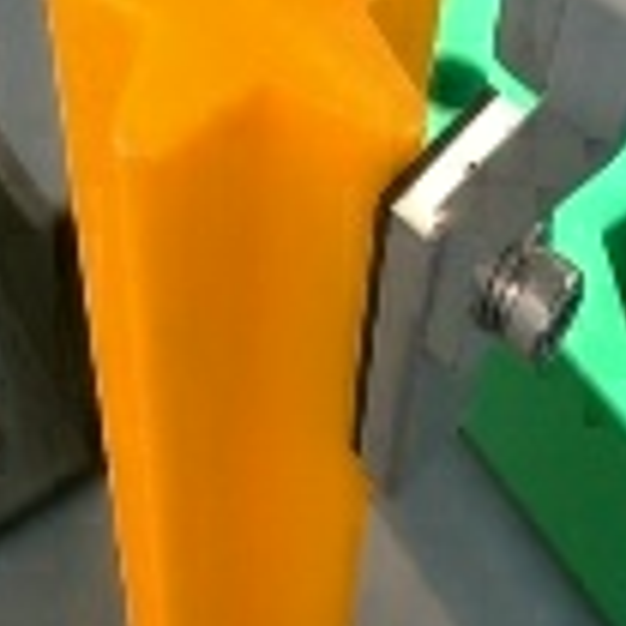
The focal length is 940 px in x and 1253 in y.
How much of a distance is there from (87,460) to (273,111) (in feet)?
0.541

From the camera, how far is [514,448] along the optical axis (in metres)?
0.264

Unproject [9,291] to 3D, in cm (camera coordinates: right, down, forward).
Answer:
(-9.3, -0.5, 28.4)

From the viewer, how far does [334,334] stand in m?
0.131

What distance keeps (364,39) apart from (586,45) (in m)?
0.030

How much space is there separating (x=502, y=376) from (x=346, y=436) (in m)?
0.126

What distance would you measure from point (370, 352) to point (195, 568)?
0.052 meters

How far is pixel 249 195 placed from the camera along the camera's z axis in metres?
0.122

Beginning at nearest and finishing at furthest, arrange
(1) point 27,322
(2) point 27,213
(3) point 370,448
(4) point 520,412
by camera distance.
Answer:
1. (3) point 370,448
2. (2) point 27,213
3. (4) point 520,412
4. (1) point 27,322

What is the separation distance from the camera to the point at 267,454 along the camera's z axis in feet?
0.501

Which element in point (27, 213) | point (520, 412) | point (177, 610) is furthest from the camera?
point (520, 412)

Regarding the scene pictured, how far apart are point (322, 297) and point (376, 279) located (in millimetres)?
11

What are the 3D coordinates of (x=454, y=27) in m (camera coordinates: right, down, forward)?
(0.043, -0.065, 0.303)

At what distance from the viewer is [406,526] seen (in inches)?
10.45

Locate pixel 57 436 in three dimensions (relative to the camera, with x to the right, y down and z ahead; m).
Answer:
(-0.074, 0.027, 0.265)

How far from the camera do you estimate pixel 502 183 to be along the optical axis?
0.110 metres

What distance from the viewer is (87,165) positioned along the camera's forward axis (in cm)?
13.4

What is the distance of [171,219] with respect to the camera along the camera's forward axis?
4.53 inches

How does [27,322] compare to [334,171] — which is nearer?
[334,171]

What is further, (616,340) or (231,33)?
(616,340)

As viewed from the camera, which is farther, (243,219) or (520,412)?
(520,412)

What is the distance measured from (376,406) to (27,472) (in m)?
0.159

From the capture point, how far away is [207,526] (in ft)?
0.508
